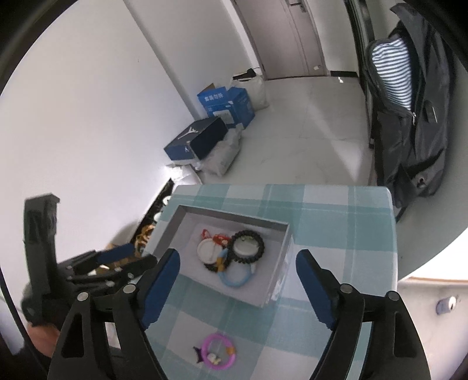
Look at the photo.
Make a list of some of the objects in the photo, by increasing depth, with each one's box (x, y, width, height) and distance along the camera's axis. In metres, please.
- purple hair tie: [201, 333, 35, 37], 0.173 m
- light blue hair tie: [218, 248, 37, 39], 0.235 m
- black beaded bracelet: [227, 230, 38, 34], 0.247 m
- black beaded bracelet: [204, 254, 29, 19], 0.257 m
- gray open box: [153, 205, 139, 102], 0.294 m
- blue cardboard box: [164, 117, 64, 47], 0.941 m
- white plastic bag: [202, 126, 41, 51], 0.995 m
- white plastic bag: [170, 165, 32, 27], 1.048 m
- blue cardboard box: [197, 87, 58, 41], 1.150 m
- white plastic bag: [231, 75, 38, 36], 1.244 m

